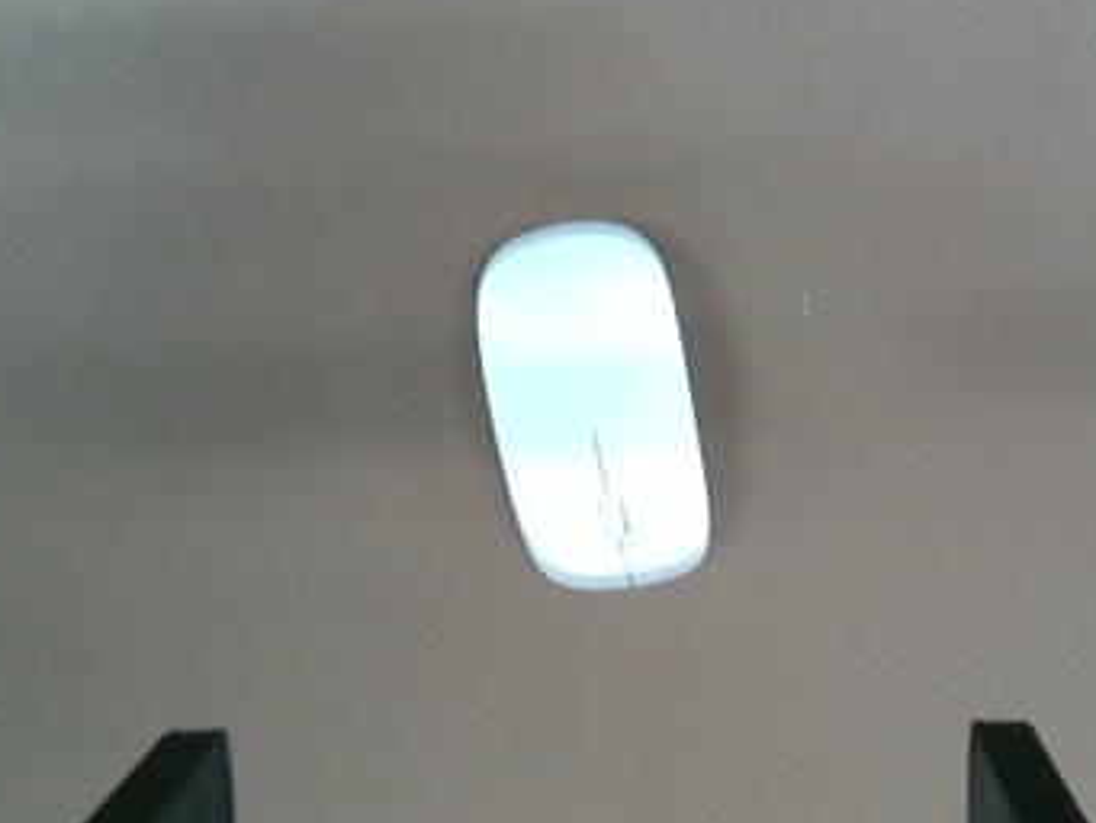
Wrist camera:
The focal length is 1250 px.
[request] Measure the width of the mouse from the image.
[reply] 6.0 cm.
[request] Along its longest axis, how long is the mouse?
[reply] 11.5 cm.
